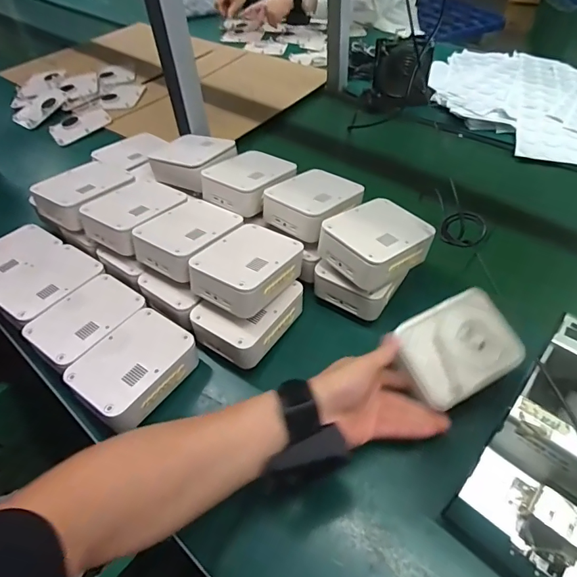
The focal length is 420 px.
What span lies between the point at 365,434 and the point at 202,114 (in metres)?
0.581

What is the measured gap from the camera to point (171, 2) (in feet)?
1.909

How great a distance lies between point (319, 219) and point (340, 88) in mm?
613

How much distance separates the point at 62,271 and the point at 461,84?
2.998 ft

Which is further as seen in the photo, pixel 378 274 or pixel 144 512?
pixel 378 274

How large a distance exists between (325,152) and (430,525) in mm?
687

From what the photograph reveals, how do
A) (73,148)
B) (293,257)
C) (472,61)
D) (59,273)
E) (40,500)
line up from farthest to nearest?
(472,61) → (73,148) → (59,273) → (293,257) → (40,500)

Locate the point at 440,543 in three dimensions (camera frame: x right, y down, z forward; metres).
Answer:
(0.147, 0.240, 0.421)

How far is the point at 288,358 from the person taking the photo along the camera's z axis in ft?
2.001

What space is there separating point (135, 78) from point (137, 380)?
3.044 ft

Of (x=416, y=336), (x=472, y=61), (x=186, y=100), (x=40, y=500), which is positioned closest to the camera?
(x=40, y=500)

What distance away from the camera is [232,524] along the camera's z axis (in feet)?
1.525

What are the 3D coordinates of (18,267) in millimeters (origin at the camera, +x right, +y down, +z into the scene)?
(-392, -35, 625)

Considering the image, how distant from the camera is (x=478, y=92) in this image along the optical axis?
90.4cm

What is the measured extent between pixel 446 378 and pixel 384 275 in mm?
134

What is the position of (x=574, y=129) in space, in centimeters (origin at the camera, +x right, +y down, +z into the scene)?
(57.7, -32.4, 80.9)

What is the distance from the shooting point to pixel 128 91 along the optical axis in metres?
1.031

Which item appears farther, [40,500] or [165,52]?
[165,52]

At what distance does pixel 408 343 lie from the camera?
47.2 centimetres

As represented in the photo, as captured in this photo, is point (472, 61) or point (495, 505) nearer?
point (495, 505)

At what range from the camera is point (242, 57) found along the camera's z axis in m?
1.162

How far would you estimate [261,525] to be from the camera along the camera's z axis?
0.469 meters

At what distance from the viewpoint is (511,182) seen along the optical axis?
0.814 meters
